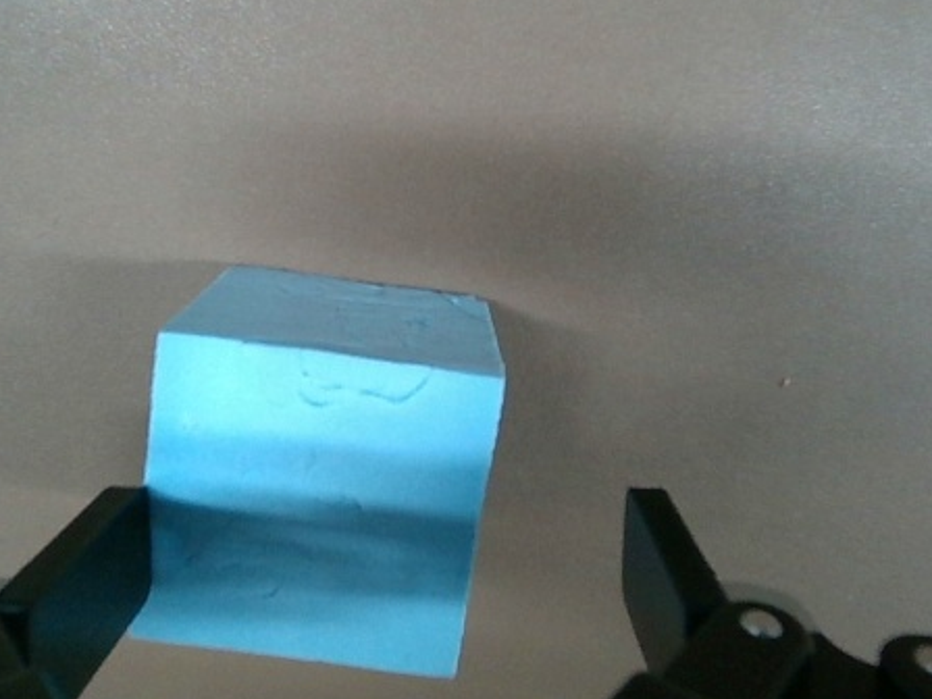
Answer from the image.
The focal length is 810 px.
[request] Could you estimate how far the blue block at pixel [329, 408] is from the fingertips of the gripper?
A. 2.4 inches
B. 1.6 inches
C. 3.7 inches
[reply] B. 1.6 inches
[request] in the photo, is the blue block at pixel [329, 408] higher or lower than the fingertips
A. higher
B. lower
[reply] A. higher
